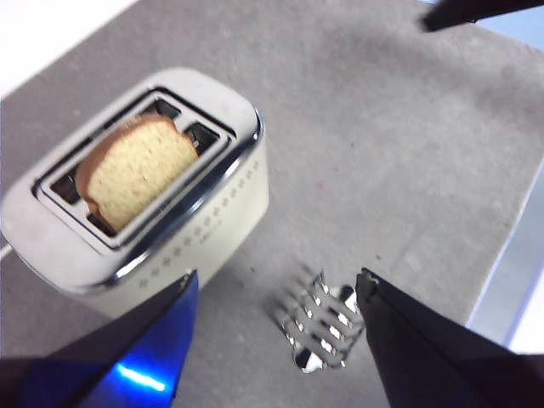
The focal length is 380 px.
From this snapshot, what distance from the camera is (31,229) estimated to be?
340 mm

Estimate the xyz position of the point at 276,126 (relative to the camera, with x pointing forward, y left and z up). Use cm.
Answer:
(62.0, 0.3, 12.6)

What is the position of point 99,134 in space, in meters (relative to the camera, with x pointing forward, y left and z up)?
(0.391, 0.180, 0.071)

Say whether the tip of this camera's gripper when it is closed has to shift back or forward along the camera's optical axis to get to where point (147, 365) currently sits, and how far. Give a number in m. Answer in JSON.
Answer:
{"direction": "back", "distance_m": 0.041}

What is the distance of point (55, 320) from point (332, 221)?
1.231 ft

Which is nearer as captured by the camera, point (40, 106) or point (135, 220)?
point (135, 220)

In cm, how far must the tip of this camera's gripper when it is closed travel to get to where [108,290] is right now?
24.0

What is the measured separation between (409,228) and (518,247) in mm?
144

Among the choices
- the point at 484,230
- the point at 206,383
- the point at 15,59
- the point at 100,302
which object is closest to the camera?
the point at 100,302

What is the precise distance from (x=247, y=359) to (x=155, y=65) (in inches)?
20.28

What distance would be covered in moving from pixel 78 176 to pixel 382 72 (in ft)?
1.747

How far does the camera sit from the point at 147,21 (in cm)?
73.9

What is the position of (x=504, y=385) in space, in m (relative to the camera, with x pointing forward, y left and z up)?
(0.062, -0.036, -0.029)

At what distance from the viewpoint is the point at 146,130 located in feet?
1.085

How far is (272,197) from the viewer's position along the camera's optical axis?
1.830 ft

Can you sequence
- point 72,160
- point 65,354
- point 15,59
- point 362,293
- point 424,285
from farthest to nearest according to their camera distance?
1. point 15,59
2. point 424,285
3. point 72,160
4. point 362,293
5. point 65,354

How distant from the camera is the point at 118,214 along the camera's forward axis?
341mm

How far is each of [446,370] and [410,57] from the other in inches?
27.76

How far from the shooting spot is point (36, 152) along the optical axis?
597mm

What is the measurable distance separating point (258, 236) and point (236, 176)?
167 mm

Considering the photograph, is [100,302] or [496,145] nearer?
[100,302]

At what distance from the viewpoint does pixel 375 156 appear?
1.926 ft

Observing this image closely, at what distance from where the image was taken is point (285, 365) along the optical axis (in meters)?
0.450

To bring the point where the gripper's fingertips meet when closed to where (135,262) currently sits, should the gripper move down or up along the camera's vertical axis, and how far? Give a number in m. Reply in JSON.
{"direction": "down", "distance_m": 0.022}

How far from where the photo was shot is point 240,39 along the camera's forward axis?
0.718 metres

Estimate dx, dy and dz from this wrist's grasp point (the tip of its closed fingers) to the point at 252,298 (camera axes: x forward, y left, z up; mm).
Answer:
(354, 33, -92)

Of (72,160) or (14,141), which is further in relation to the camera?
(14,141)
